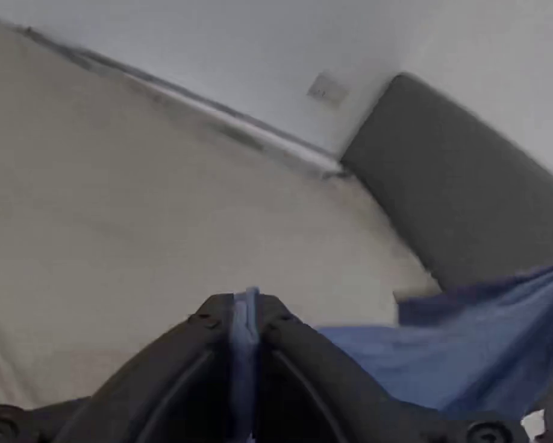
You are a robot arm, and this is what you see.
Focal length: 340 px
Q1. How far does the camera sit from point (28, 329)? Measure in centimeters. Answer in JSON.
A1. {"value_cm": 32.2}

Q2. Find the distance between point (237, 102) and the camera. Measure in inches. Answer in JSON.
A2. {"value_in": 49.4}

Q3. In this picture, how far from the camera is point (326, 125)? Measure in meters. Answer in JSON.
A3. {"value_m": 1.459}

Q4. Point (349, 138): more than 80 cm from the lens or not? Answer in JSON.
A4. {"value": true}

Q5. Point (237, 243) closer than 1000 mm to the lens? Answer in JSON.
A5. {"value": true}

